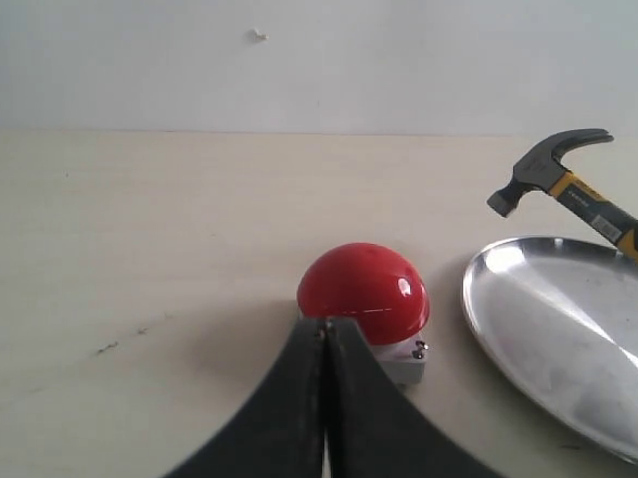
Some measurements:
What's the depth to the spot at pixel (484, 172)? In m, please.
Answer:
Roughly 0.681 metres
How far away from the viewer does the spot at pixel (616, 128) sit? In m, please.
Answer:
Roughly 0.853 metres
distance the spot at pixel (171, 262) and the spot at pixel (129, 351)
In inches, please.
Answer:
Roughly 4.0 inches
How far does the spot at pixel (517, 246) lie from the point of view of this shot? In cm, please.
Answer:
Roughly 50.8 centimetres
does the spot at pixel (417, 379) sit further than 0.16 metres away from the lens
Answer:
Yes
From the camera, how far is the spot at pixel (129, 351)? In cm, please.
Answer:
Roughly 36.1 centimetres
